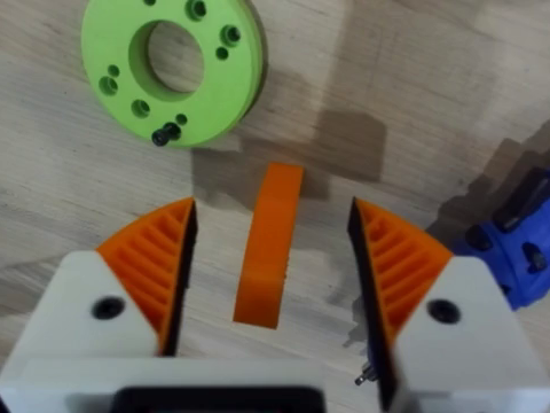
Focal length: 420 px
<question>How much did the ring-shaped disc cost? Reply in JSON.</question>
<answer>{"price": null, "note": "The photo can't show what the disc cost."}</answer>
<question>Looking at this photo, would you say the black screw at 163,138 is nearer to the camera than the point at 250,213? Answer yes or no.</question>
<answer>yes</answer>
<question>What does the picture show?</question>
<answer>A gripper with two ribbed fingers is held over a wooden surface, with an orange strip between the fingers, a green ring-shaped disc with holes nearby and a blue object at the right edge.</answer>
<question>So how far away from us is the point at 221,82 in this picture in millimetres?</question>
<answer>about 212 millimeters</answer>
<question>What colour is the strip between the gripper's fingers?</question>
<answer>The strip is orange.</answer>
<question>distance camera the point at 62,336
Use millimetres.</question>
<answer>about 109 millimeters</answer>
